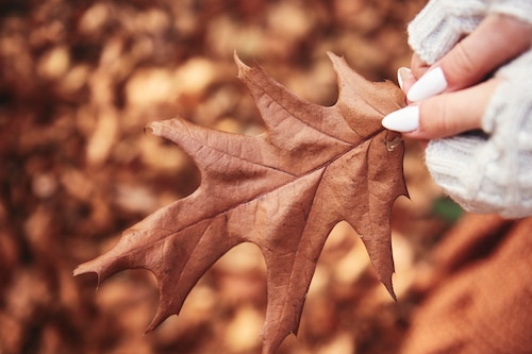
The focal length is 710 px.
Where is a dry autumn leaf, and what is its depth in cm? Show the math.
Position in the image: (272, 195)
Edge pixels: (100, 281), (403, 99)
Size in the image = sqrt((403 - 100)^2 + (281 - 99)^2) = 353 px
Real size ≈ 14.0 cm
Distance = focal length * real size / size in the image = 710 * 14.0 / 353 = 28.2 cm
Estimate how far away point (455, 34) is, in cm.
26.0
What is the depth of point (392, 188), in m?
0.284
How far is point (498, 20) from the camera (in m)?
0.245
